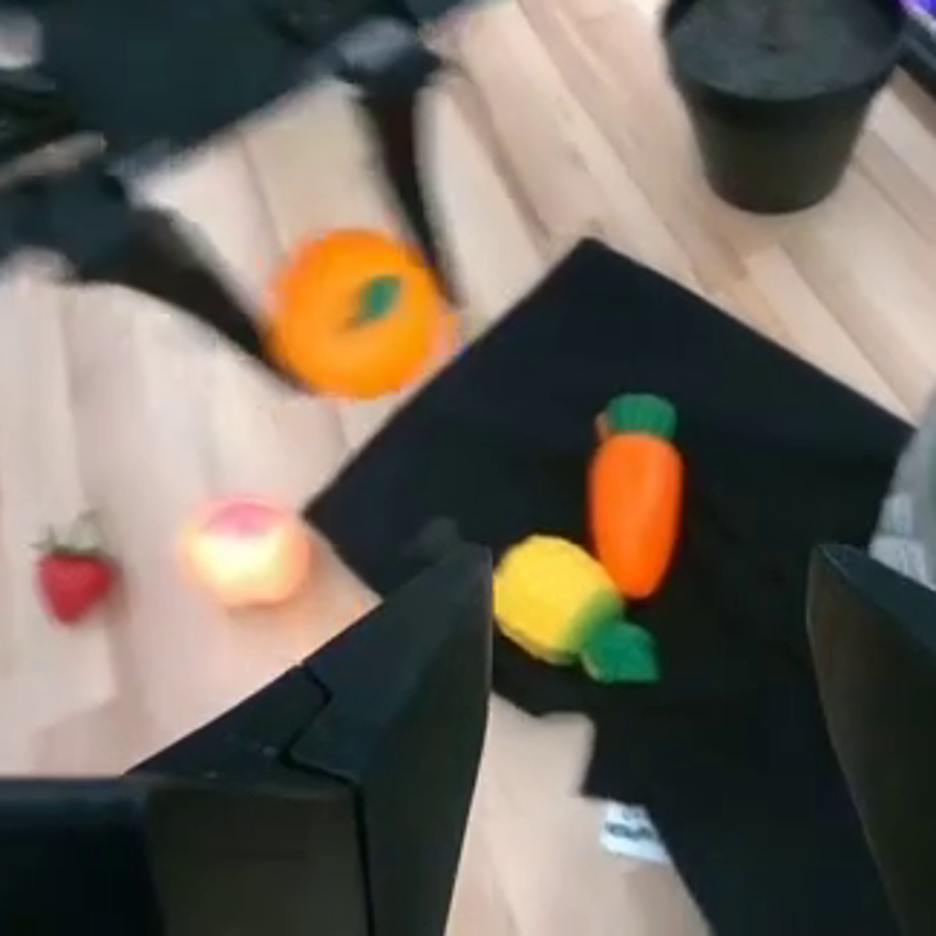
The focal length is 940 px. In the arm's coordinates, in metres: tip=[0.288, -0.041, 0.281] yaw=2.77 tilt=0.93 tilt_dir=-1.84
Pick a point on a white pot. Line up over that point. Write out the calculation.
White pot: at (914, 542)
Where the gripper would land: (713, 876)
Offset right in the image ≈ 0.073 m
Offset up in the image ≈ 0.086 m
Image right, in the arm's axes = (cos(yaw), sin(yaw)) = (cos(2.77), sin(2.77)) = (-0.932, 0.363)
Image up, in the arm's axes = (-sin(yaw), cos(yaw)) = (-0.363, -0.932)
Move = offset right × image right + offset up × image up = 0.073 × (-0.932, 0.363) + 0.086 × (-0.363, -0.932) = (-0.099, -0.054) m
New position = tip + move = (0.288, -0.041) + (-0.099, -0.054) = (0.189, -0.095) m
Length of the move = √((-0.099)² + (-0.054)²) = 0.113 m
Already lined up (within 0.02 m)? 0.113 ≥ 0.02, so no
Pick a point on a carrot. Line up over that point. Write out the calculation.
Carrot: at (637, 465)
Where the gripper would land: (713, 876)
Offset right in the image ≈ -0.021 m
Offset up in the image ≈ 0.166 m
Image right, in the arm's axes = (cos(yaw), sin(yaw)) = (cos(2.77), sin(2.77)) = (-0.932, 0.363)
Image up, in the arm's axes = (-sin(yaw), cos(yaw)) = (-0.363, -0.932)
Move = offset right × image right + offset up × image up = -0.021 × (-0.932, 0.363) + 0.166 × (-0.363, -0.932) = (-0.041, -0.162) m
New position = tip + move = (0.288, -0.041) + (-0.041, -0.162) = (0.247, -0.203) m
Length of the move = √((-0.041)² + (-0.162)²) = 0.167 m
Already lined up (within 0.02 m)? 0.167 ≥ 0.02, so no
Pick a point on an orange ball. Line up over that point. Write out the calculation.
Orange ball: at (364, 321)
Where the gripper would land: (713, 876)
Offset right in the image ≈ -0.092 m
Offset up in the image ≈ 0.138 m
Image right, in the arm's axes = (cos(yaw), sin(yaw)) = (cos(2.77), sin(2.77)) = (-0.932, 0.363)
Image up, in the arm's axes = (-sin(yaw), cos(yaw)) = (-0.363, -0.932)
Move = offset right × image right + offset up × image up = -0.092 × (-0.932, 0.363) + 0.138 × (-0.363, -0.932) = (0.036, -0.162) m
New position = tip + move = (0.288, -0.041) + (0.036, -0.162) = (0.324, -0.203) m
Length of the move = √(0.036² + (-0.162)²) = 0.166 m
Already lined up (within 0.02 m)? 0.166 ≥ 0.02, so no
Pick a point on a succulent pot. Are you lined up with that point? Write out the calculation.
Succulent pot: at (779, 82)
Where the gripper would land: (713, 876)
Offset right in the image ≈ 0.061 m
Offset up in the image ≈ 0.351 m
Image right, in the arm's axes = (cos(yaw), sin(yaw)) = (cos(2.77), sin(2.77)) = (-0.932, 0.363)
Image up, in the arm's axes = (-sin(yaw), cos(yaw)) = (-0.363, -0.932)
Move = offset right × image right + offset up × image up = 0.061 × (-0.932, 0.363) + 0.351 × (-0.363, -0.932) = (-0.184, -0.305) m
New position = tip + move = (0.288, -0.041) + (-0.184, -0.305) = (0.104, -0.346) m
Length of the move = √((-0.184)² + (-0.305)²) = 0.356 m
Lined up (within 0.02 m)? 0.356 ≥ 0.02, so no
